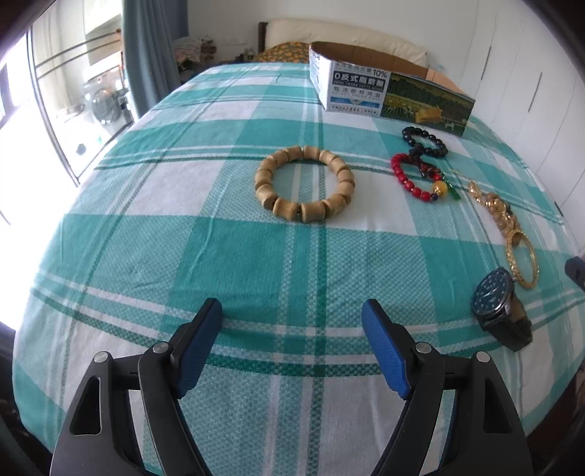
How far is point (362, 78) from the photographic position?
0.239 m

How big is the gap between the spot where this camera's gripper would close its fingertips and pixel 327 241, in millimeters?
48

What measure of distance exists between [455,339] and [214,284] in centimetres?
16.0

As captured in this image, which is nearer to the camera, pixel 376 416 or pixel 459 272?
pixel 376 416

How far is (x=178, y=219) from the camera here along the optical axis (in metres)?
0.157

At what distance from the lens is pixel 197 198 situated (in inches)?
6.72

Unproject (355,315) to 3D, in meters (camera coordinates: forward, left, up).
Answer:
(0.122, -0.037, -0.042)

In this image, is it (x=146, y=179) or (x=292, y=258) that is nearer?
(x=292, y=258)

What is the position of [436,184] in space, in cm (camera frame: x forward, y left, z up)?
(18.4, -14.3, 5.7)

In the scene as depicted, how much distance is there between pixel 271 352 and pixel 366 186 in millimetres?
153

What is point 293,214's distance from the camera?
0.153 m

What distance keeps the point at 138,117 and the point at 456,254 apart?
1881 mm

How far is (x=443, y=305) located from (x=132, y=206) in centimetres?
26.0

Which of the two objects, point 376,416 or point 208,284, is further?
point 208,284

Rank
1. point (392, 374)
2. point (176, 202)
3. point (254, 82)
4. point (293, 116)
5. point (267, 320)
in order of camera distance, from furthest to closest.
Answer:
point (254, 82), point (293, 116), point (176, 202), point (267, 320), point (392, 374)

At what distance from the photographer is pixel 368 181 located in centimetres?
19.3

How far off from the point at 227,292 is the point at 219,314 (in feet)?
0.054

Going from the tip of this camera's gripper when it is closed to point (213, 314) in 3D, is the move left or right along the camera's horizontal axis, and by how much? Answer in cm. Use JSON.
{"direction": "left", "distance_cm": 3.9}

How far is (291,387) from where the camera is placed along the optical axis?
9.7 centimetres

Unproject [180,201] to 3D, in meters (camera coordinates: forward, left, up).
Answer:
(0.169, 0.091, 0.034)

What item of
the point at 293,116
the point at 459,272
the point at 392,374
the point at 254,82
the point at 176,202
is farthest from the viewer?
the point at 254,82

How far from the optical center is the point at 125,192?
0.574ft

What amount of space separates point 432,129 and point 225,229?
0.372m

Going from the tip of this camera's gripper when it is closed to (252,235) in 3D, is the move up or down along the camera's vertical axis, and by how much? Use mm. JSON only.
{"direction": "up", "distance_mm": 39}

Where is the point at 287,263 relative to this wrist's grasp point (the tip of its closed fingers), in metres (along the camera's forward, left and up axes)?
(0.010, 0.002, 0.022)

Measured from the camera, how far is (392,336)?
0.080 meters

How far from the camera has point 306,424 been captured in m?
0.086
